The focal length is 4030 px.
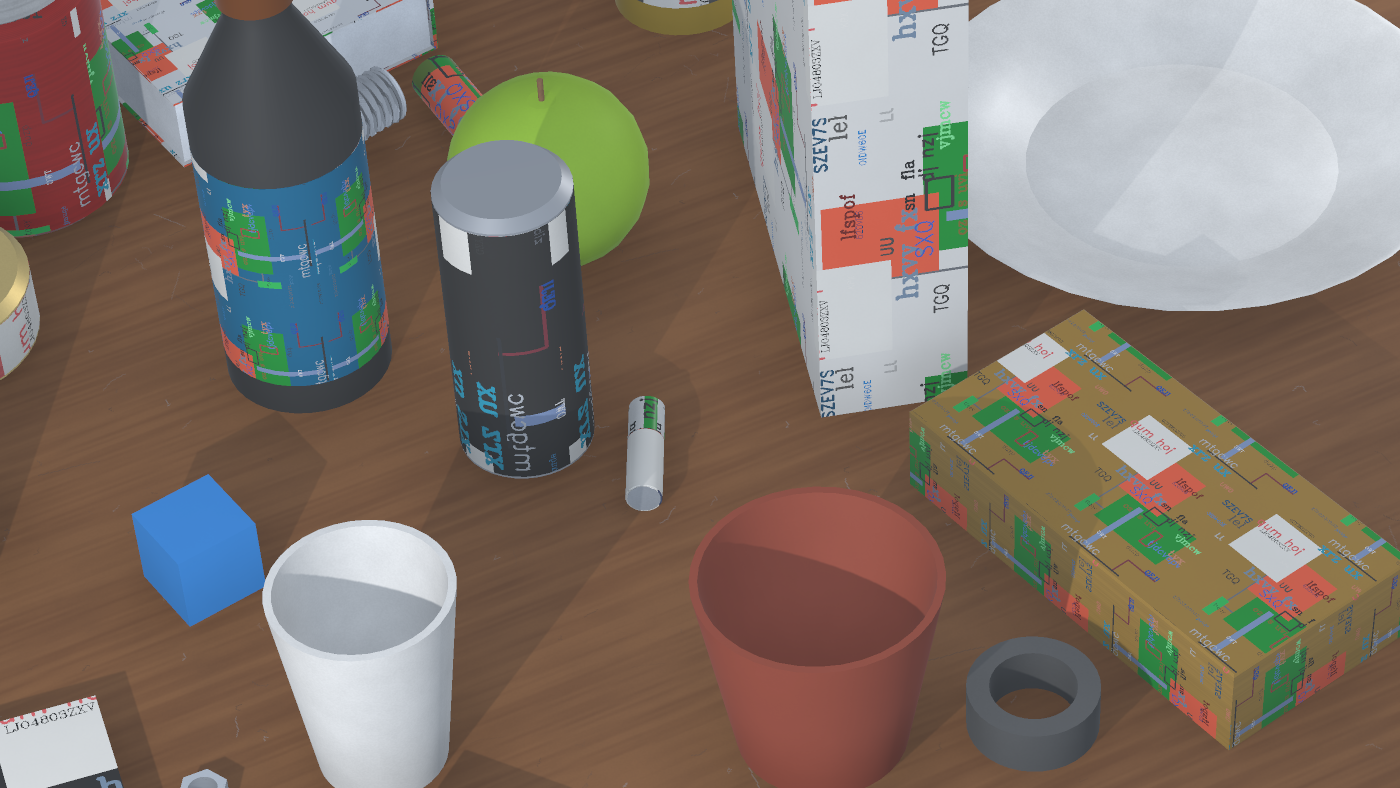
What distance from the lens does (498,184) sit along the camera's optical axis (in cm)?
148.7

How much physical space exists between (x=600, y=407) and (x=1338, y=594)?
31.3 centimetres

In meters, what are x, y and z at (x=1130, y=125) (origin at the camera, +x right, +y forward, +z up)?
(0.181, 1.696, 0.113)

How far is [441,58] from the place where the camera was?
1723mm

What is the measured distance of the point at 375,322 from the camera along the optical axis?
159.0 cm

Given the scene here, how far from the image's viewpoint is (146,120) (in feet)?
5.674

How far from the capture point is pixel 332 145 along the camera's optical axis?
4.973 feet

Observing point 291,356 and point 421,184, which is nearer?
point 291,356

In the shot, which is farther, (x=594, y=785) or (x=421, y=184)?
(x=421, y=184)

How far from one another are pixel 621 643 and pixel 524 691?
0.042 metres

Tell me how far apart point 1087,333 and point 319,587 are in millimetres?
320

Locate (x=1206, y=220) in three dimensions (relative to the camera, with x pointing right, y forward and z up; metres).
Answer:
(0.208, 1.651, 0.071)

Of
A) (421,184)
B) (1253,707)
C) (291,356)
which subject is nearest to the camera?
(1253,707)

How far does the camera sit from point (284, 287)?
1.551 metres

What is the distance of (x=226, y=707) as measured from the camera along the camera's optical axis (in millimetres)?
1486

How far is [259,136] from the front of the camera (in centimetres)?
150.2

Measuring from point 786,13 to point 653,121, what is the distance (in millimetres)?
225
